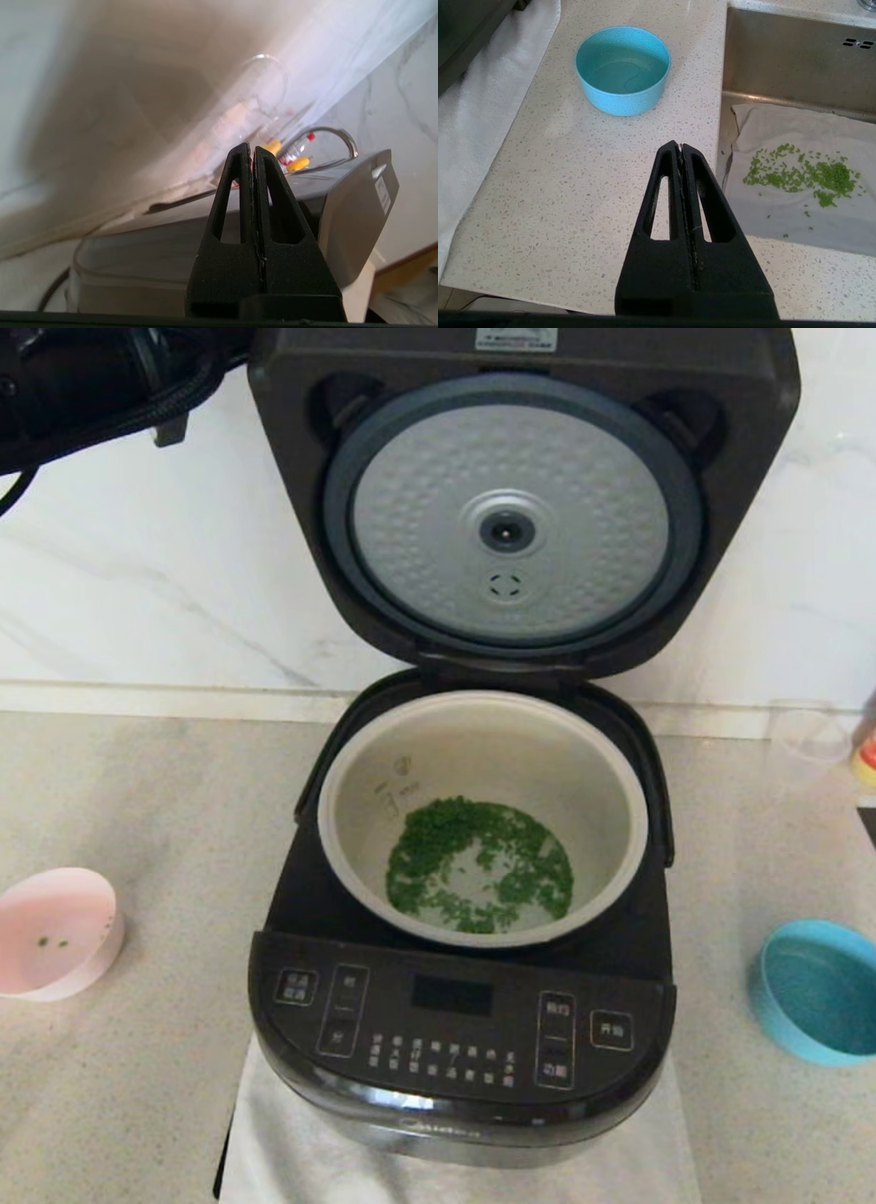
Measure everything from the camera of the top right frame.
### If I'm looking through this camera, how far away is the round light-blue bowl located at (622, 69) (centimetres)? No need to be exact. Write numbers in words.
forty centimetres

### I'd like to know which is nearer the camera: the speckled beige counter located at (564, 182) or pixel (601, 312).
pixel (601, 312)

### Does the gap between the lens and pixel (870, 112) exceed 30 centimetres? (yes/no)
yes

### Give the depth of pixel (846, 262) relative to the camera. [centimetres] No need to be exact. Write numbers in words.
thirty centimetres

